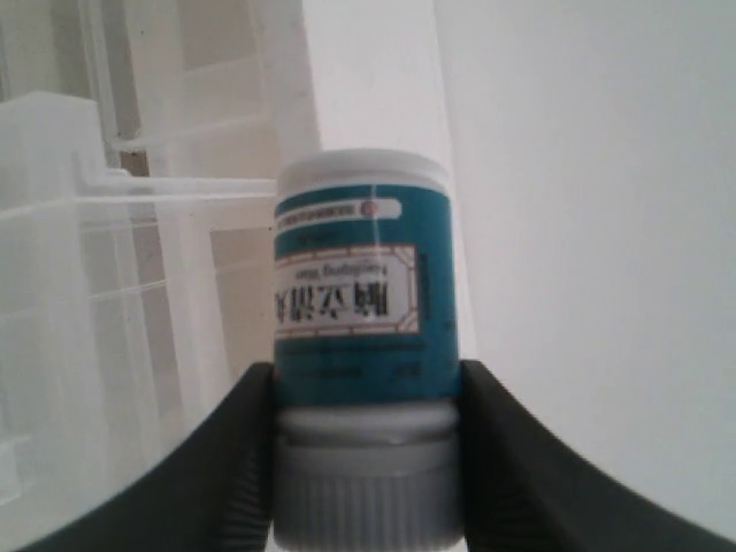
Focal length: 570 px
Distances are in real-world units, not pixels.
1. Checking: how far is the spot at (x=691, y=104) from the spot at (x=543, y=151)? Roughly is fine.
10 cm
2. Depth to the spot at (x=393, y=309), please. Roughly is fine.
10 cm
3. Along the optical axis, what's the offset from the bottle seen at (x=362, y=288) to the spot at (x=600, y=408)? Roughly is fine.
31 cm
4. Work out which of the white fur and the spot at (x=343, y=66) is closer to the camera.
White fur not visible
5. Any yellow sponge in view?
No
